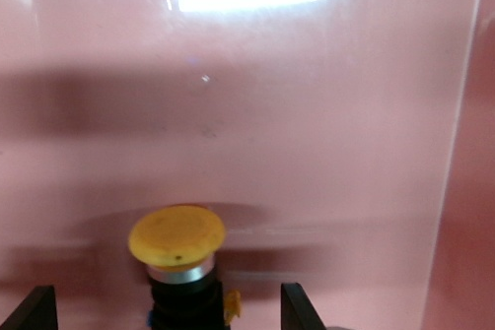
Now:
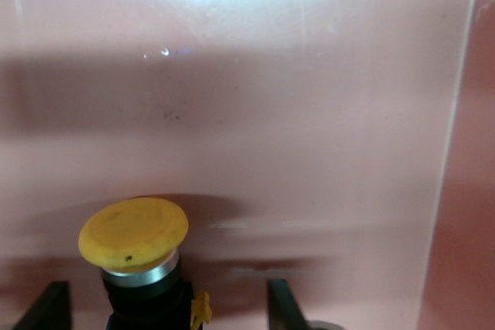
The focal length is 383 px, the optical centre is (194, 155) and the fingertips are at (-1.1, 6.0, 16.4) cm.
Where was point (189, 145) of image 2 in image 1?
[223, 159]
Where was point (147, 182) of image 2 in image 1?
[185, 192]
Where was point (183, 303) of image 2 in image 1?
[218, 300]
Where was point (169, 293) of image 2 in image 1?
[207, 290]
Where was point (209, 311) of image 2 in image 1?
[240, 307]
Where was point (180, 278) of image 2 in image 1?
[215, 278]
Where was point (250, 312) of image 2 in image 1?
[273, 310]
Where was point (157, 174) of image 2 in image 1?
[194, 185]
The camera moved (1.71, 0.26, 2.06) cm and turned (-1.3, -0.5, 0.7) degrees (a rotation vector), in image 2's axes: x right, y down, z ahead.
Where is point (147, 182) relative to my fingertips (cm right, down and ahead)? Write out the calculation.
In image 1: (185, 192)
Lens distortion: small
With the camera's turn undone = (185, 192) rotated by (1.3, 0.5, -0.7) degrees = (189, 183)
Disparity in x = 189 - 147 = 42 px
Pixels from centre = 189 - 194 = -5 px
Depth = (focal length * move right - pixels from centre * move ahead) / disparity = (383 * 1.71 - (-5) * 2.06) / 42 = (654.93 - (-10.3)) / 42 = 665.23 / 42 = 15.8 cm
Right of the camera = (x - centre x) * depth / focal length = (147 - 194) * 15.8 / 383 = -1.9 cm
Down from the camera = (y - centre y) * depth / focal length = (182 - 155) * 15.8 / 383 = 1.1 cm
Offset = (right, down, depth) - fingertips = (-1.9, 1.1, 15.8) - (-1.1, 6.0, 16.4) = (-0.8, -4.9, -0.6) cm
Would closing now pinch that exact spot? no
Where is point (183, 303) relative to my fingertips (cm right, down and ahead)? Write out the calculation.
In image 1: (218, 300)
Lens distortion: small
With the camera's turn undone = (218, 300) rotated by (1.3, 0.5, -0.7) degrees = (223, 290)
Disparity in x = 223 - 183 = 40 px
Pixels from centre = 223 - 194 = 29 px
Depth = (focal length * move right - pixels from centre * move ahead) / disparity = (383 * 1.71 - 29 * 2.06) / 40 = (654.93 - 59.74) / 40 = 595.19 / 40 = 14.9 cm
Right of the camera = (x - centre x) * depth / focal length = (183 - 194) * 14.9 / 383 = -0.4 cm
Down from the camera = (y - centre y) * depth / focal length = (303 - 155) * 14.9 / 383 = 5.8 cm
Offset = (right, down, depth) - fingertips = (-0.4, 5.8, 14.9) - (-1.1, 6.0, 16.4) = (0.7, -0.2, -1.5) cm
Would closing now pinch that exact spot? yes
